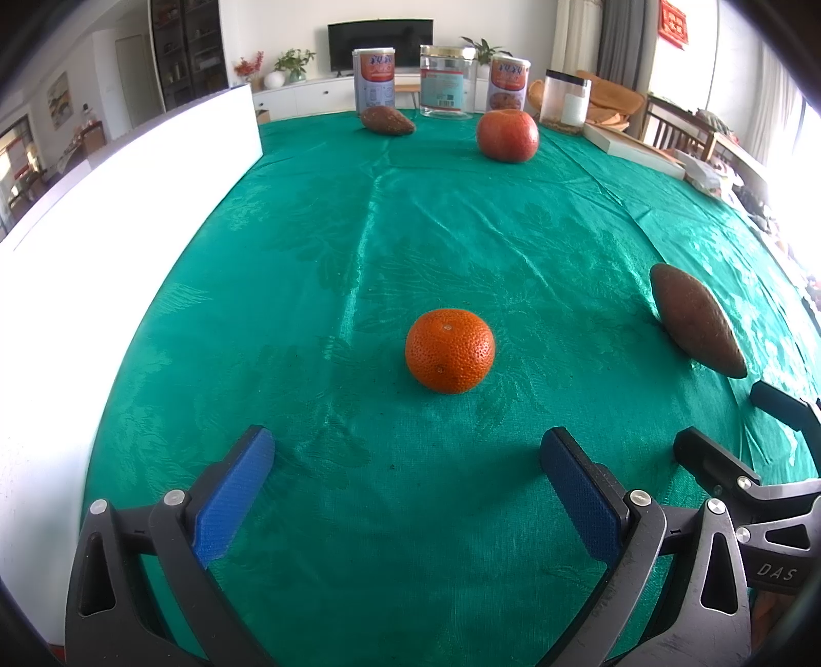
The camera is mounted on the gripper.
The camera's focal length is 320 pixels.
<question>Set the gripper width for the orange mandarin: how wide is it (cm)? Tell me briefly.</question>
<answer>Roughly 3.3 centimetres.</answer>
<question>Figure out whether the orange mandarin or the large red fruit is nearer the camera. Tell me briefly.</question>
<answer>The orange mandarin is nearer.</answer>
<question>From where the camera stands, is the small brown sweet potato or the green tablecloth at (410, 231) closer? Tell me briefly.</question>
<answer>The green tablecloth, by the look of it.</answer>
